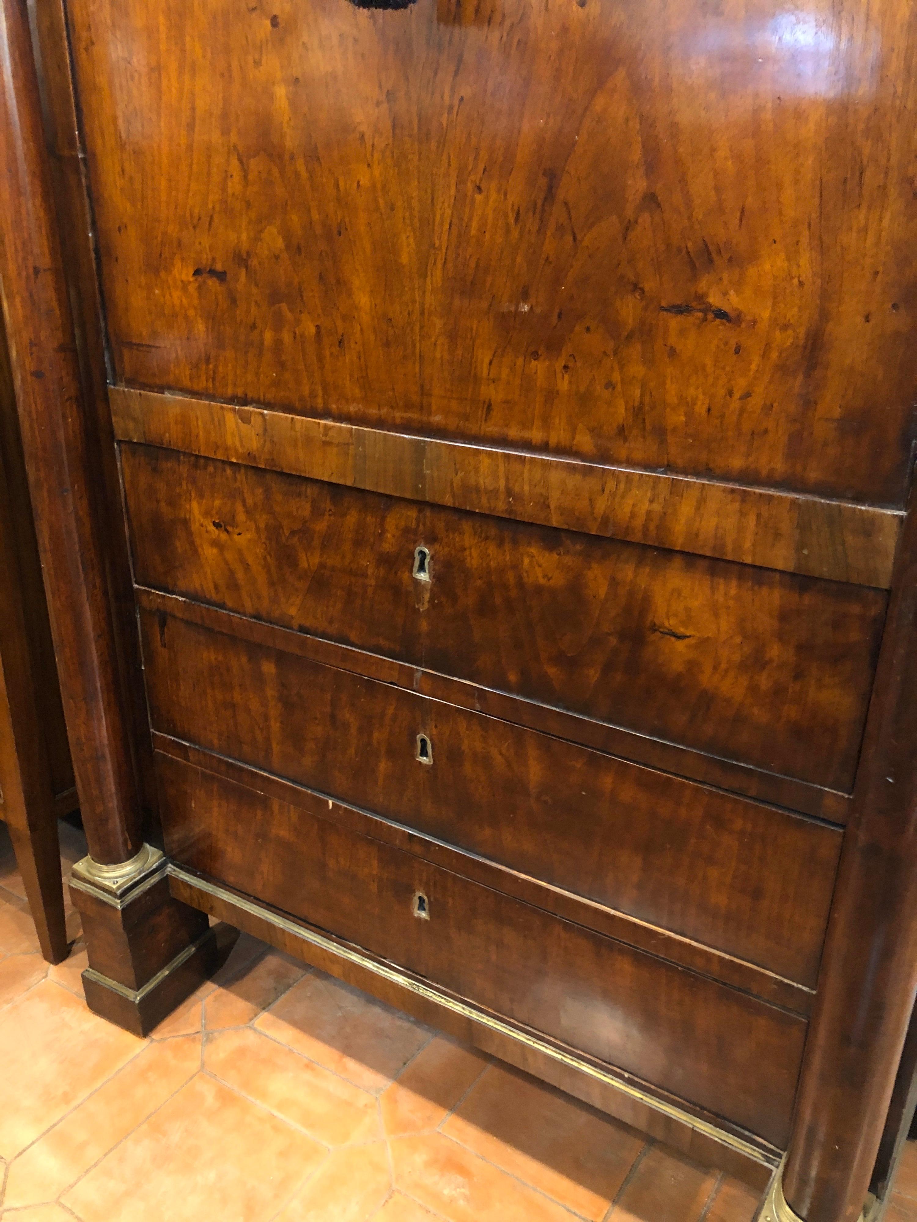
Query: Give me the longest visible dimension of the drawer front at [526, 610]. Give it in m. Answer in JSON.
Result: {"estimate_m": 0.72}
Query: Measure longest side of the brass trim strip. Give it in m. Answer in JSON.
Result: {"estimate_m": 0.76}
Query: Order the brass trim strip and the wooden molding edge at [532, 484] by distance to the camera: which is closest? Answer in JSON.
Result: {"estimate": "wooden molding edge"}
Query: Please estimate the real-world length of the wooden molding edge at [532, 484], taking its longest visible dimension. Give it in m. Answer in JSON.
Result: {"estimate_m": 0.72}
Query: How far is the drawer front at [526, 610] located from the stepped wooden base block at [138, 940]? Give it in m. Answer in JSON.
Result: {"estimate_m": 0.77}
